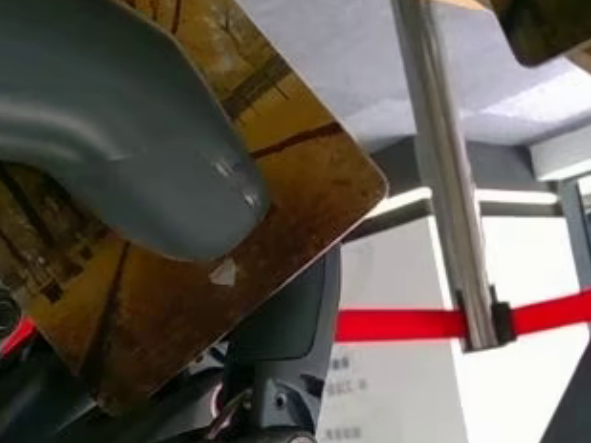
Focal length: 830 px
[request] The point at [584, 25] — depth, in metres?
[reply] That's 0.132 m.
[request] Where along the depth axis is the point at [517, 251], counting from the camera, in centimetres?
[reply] 368.2 cm or so.
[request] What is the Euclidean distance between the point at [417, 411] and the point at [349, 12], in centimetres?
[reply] Approximately 168.4 cm.
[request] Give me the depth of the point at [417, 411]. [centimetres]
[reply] 323.2 cm, roughly.
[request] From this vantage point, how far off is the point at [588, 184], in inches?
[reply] Somewhere near 162.1 in.
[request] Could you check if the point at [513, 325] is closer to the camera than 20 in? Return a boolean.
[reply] false
